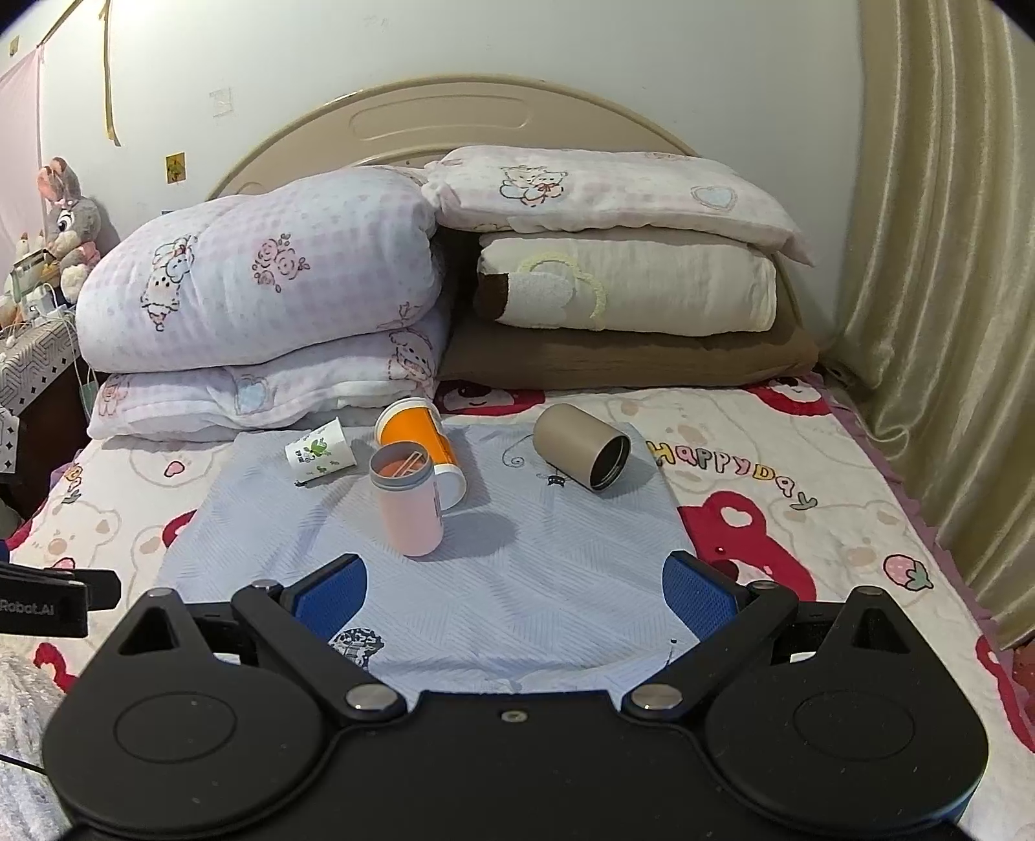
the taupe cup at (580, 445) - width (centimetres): 7.7
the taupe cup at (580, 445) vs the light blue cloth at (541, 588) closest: light blue cloth
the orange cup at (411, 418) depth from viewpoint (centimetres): 59.3
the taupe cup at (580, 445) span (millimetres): 122
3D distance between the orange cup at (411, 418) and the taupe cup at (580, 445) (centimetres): 21.1
